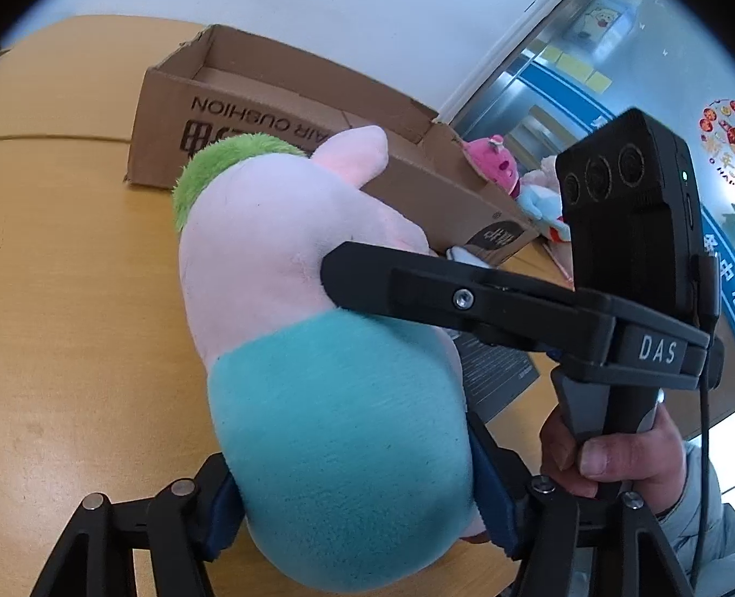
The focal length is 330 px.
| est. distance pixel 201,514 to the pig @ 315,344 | 5.5 cm |
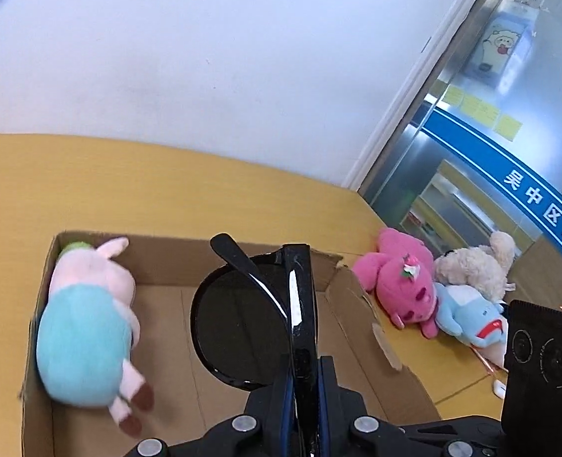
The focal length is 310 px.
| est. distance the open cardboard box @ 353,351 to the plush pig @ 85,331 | 38.4 cm |
